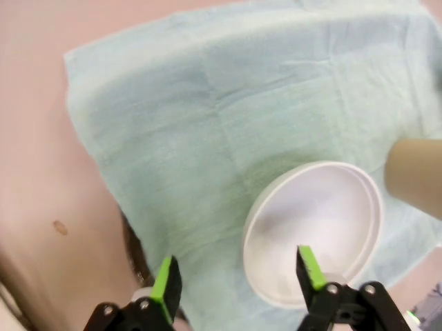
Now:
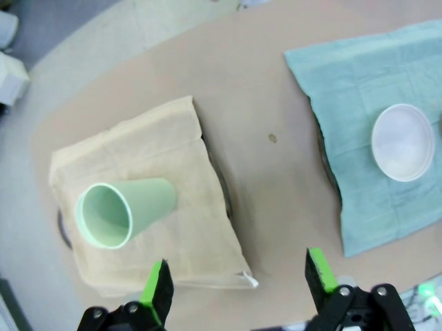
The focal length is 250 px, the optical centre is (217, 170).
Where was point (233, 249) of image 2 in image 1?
out of view
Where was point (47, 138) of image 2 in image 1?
out of view
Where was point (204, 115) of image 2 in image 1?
out of view
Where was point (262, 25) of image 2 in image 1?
out of view
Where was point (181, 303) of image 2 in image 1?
out of view
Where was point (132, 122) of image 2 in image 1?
out of view
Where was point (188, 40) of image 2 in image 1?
out of view
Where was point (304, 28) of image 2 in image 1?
out of view
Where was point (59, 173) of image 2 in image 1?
out of view
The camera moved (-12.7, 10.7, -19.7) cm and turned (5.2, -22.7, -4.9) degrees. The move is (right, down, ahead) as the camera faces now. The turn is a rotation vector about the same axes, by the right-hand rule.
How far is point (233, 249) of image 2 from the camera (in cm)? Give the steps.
In image 1: out of view, so can't triangulate
Depth by eye ≈ 41.1 cm
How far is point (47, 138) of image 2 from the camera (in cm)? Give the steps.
In image 1: out of view, so can't triangulate
Depth by eye ≈ 45.3 cm
